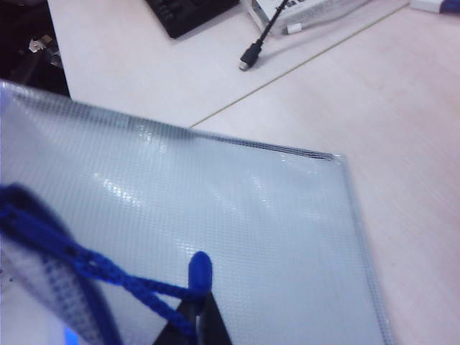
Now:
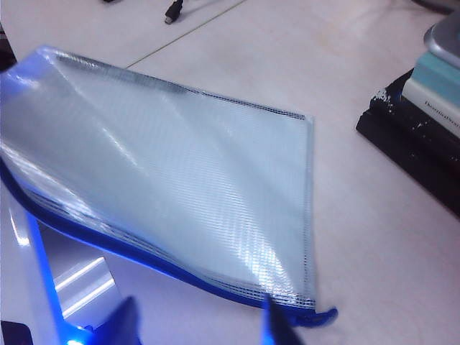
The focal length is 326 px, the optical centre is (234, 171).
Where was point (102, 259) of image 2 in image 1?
out of view
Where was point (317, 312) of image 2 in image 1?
out of view
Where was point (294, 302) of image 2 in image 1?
out of view
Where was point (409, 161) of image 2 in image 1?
out of view
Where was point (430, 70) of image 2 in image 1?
out of view
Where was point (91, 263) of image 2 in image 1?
out of view
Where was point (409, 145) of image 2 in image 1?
out of view
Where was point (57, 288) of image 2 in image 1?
out of view
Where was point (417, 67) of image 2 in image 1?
out of view
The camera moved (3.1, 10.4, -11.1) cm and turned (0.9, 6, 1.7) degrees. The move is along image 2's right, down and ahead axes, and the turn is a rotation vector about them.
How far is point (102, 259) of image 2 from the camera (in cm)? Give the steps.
In image 1: out of view, so can't triangulate
Estimated depth: about 36.5 cm
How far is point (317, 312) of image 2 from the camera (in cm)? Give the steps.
In image 1: out of view, so can't triangulate
Estimated depth: about 30.1 cm
